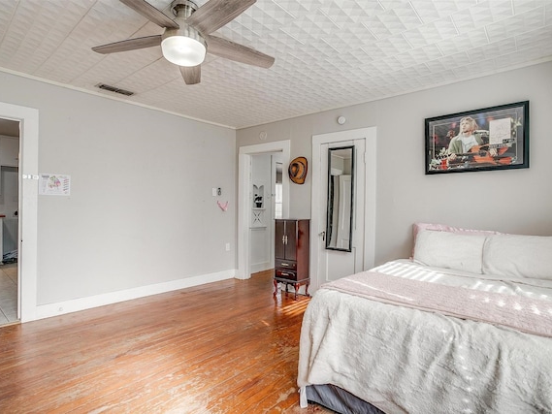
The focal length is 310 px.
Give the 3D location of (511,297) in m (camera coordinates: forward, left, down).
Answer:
(1.81, -1.38, 0.53)

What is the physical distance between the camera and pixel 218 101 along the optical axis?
12.7 feet

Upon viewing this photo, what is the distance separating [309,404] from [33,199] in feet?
10.8

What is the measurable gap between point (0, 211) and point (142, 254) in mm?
4475

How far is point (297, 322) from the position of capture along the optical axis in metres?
3.27

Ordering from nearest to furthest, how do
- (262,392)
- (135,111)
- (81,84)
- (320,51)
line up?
(262,392) < (320,51) < (81,84) < (135,111)

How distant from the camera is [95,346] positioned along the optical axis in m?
2.66

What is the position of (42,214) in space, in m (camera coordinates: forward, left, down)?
(3.27, 2.50, 0.08)

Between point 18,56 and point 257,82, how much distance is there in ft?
7.15

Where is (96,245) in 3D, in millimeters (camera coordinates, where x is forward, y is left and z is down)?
(3664, 2147, 463)

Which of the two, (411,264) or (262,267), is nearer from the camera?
(411,264)

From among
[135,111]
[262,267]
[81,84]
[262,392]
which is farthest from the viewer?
[262,267]

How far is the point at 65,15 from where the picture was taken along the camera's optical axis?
2.15 metres

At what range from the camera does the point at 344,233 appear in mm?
3942

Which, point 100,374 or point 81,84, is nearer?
point 100,374

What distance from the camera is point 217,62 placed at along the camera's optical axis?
2.79 meters

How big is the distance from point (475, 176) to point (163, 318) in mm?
3540

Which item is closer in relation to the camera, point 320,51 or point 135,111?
point 320,51

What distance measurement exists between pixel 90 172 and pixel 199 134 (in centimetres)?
167

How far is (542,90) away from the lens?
8.80ft

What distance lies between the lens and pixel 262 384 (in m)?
2.12

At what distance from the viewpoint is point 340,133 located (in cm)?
397

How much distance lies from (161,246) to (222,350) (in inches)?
83.9
